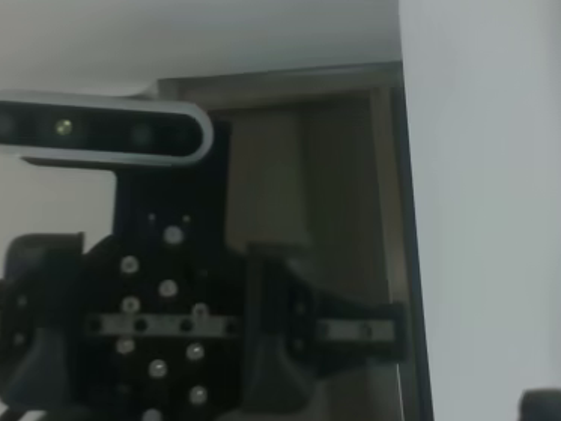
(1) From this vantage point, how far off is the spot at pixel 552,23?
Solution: 21.4 in
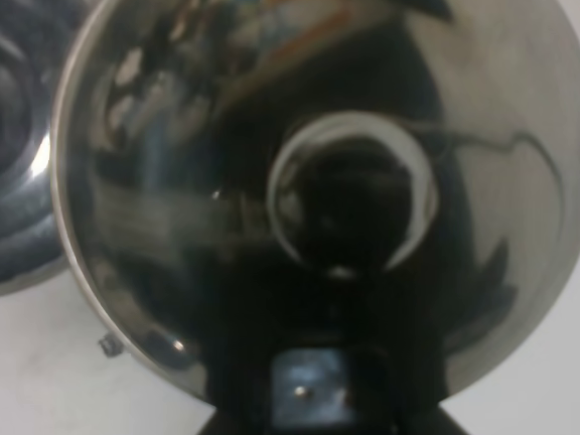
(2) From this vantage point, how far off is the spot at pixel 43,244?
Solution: 7.0 in
